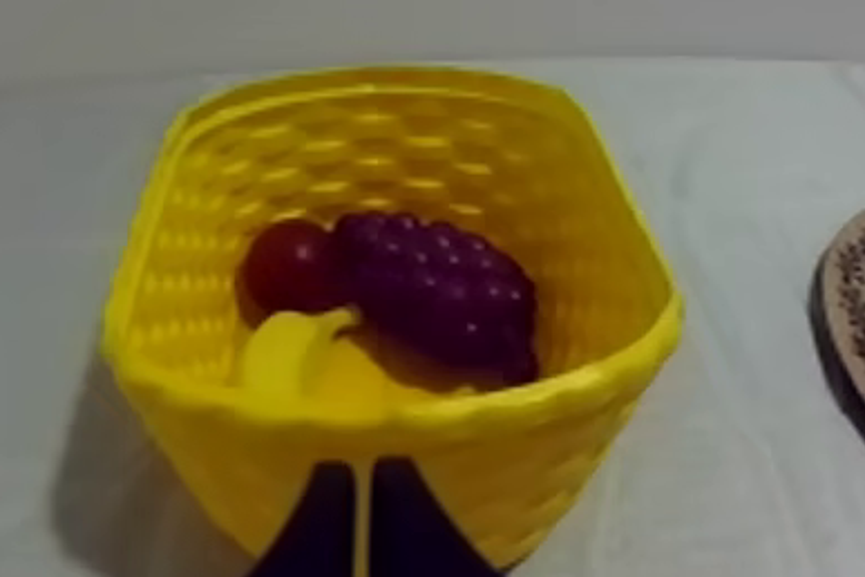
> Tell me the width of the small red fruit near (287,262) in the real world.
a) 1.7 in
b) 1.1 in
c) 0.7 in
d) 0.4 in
a
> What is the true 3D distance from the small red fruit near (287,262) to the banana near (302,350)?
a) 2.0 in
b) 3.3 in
a
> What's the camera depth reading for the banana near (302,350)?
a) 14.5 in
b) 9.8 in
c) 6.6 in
a
